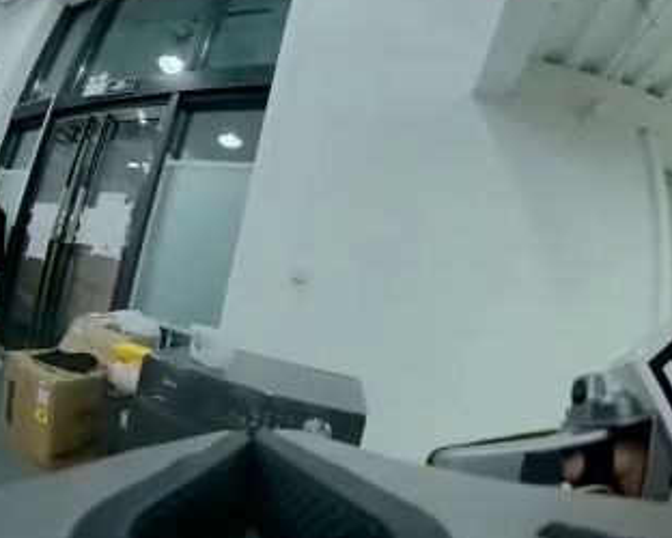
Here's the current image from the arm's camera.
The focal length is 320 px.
Question: Depth estimate for pixel (526, 326), please.
Answer: roughly 1.51 meters

Question: Can you tell me whether pixel (337, 282) or pixel (235, 35) is closer to the camera?
Answer: pixel (337, 282)

Question: Compared with pixel (194, 321), is pixel (309, 259) farther from the camera?
Answer: no

Question: pixel (483, 302) or pixel (311, 117) nearer to camera
Answer: pixel (483, 302)

Question: How far is it from pixel (309, 259) over to pixel (483, 302)?
Answer: roughly 0.86 meters

